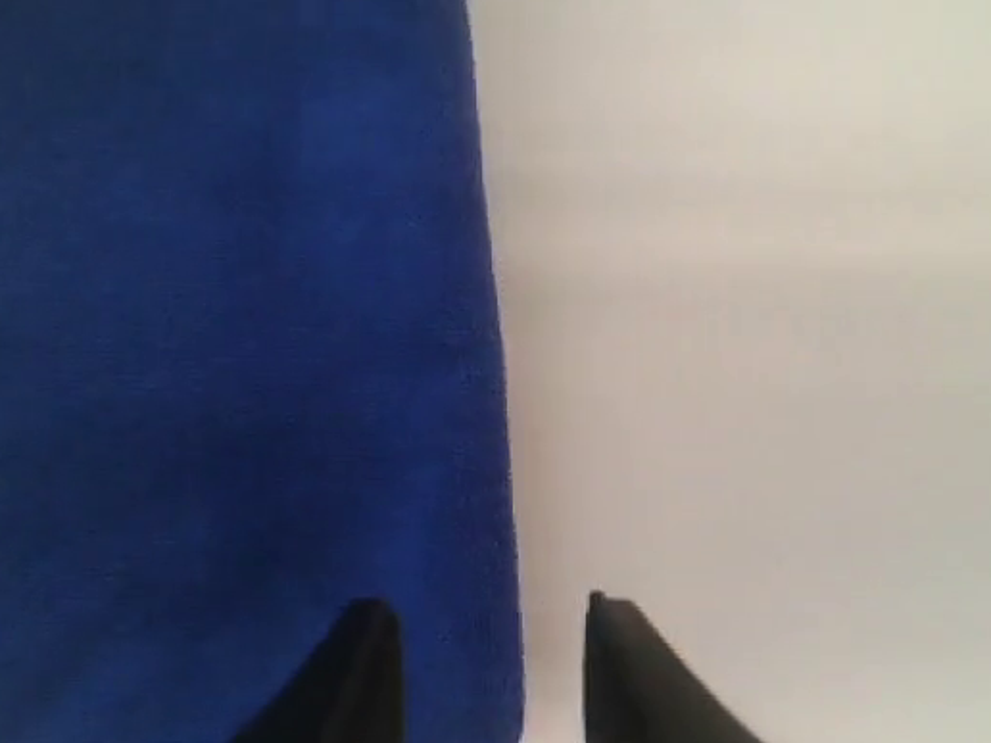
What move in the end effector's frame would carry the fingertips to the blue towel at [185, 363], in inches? 2.1 to the left, 0.9 up, 2.2 forward
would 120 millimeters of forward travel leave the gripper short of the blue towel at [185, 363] No.
